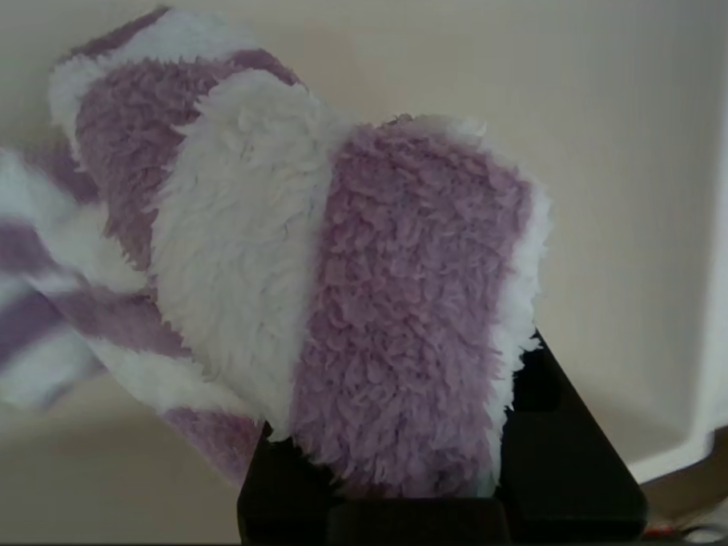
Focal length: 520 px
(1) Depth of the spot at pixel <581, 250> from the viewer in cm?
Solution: 35.3 cm.
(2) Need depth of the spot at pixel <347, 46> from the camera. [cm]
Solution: 31.4 cm.
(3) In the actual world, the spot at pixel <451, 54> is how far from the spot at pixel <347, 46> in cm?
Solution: 6.8 cm.
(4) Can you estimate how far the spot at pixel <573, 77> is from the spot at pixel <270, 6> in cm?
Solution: 19.7 cm.
